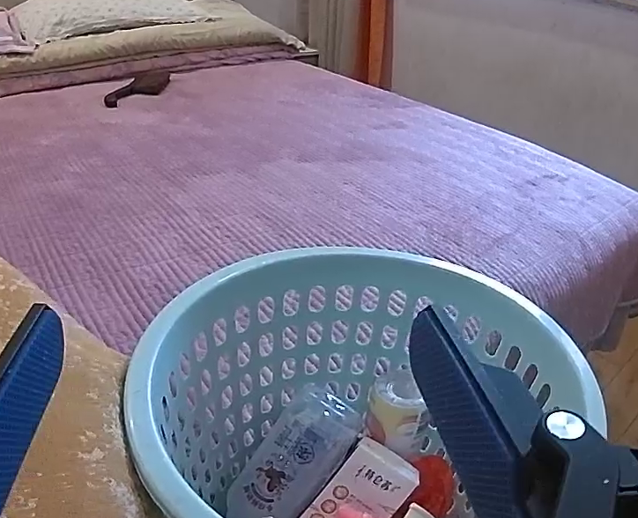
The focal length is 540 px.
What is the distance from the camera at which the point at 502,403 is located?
9.6 centimetres

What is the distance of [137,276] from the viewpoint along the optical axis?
2.105ft

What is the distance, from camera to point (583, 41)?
1.54 meters

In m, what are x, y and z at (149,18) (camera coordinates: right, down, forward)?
(-0.541, -0.773, 1.575)

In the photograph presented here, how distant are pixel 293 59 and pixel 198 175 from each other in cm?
110.4

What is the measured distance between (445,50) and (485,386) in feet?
7.05

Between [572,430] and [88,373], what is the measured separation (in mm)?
231

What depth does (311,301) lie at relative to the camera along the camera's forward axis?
0.40 metres

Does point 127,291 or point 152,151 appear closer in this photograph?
point 127,291

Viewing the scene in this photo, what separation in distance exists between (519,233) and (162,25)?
4.374 ft

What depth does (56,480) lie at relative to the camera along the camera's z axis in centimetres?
18.9

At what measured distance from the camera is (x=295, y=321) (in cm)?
40.3

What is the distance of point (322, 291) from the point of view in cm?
40.0

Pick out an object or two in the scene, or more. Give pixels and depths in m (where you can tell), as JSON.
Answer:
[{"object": "white carton", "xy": [361, 492], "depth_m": 0.360}, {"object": "clear bottle", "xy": [295, 456]}, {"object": "bed", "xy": [207, 170], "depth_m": 0.934}, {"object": "pale blue perforated basket", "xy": [286, 302], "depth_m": 0.393}]

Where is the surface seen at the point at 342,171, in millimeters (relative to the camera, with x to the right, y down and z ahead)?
(43, -157, 975)

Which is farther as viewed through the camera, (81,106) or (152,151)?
(81,106)

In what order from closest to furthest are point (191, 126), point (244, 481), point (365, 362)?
point (244, 481)
point (365, 362)
point (191, 126)

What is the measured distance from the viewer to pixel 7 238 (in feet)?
2.22
